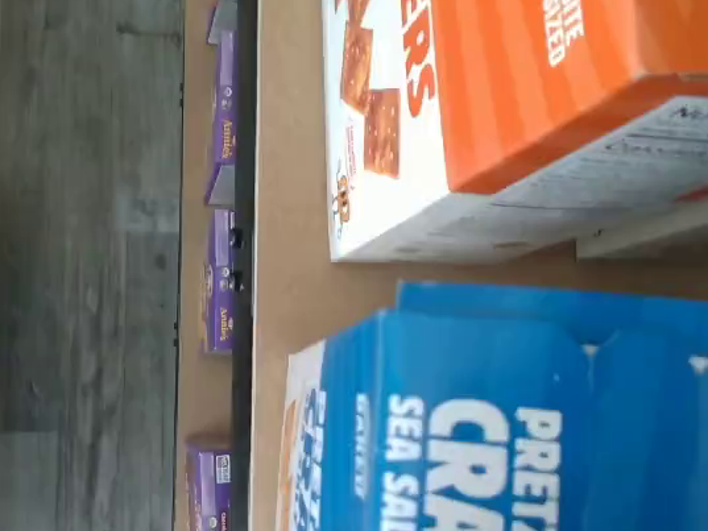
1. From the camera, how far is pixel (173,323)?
99.3 cm
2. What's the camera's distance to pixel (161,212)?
100.9 cm
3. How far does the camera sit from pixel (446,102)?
19.6 cm
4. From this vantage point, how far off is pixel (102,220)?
99.0 cm
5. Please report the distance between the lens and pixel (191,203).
95.9 cm
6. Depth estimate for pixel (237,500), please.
33.8 cm
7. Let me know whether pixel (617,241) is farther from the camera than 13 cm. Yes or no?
yes
